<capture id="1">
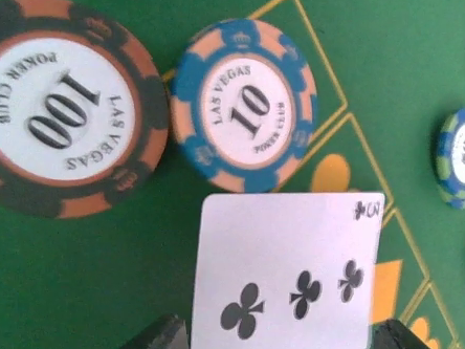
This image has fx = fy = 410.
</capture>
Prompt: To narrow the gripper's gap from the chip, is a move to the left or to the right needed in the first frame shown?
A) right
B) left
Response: B

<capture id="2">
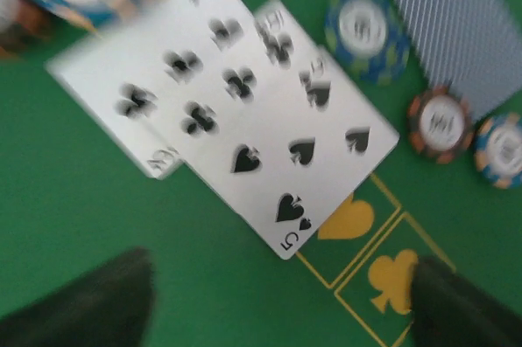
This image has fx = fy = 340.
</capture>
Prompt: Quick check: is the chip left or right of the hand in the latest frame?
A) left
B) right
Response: B

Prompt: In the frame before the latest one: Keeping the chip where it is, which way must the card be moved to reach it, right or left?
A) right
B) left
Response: B

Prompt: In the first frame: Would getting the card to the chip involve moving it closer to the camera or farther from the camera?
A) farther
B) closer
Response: B

